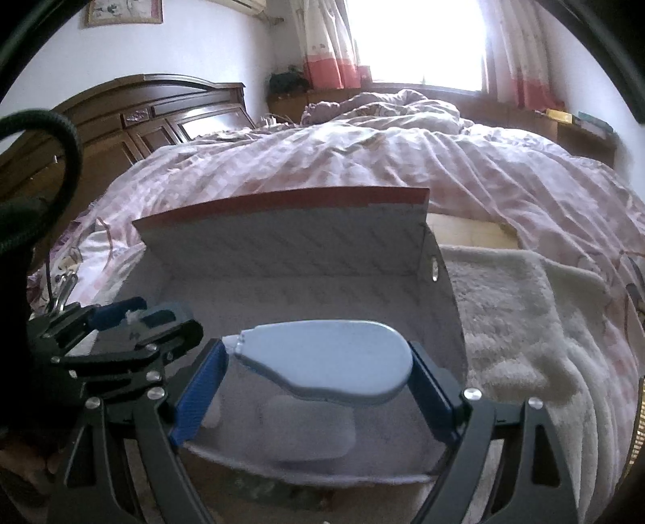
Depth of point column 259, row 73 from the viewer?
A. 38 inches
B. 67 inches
B
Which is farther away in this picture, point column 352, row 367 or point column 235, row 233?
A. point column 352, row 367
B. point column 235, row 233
B
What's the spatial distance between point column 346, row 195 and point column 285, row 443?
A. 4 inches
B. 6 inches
B
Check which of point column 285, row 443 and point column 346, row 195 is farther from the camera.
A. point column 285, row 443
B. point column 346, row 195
B
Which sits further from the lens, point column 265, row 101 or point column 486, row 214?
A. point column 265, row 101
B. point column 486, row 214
A
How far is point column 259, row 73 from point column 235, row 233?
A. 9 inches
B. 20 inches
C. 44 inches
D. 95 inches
D
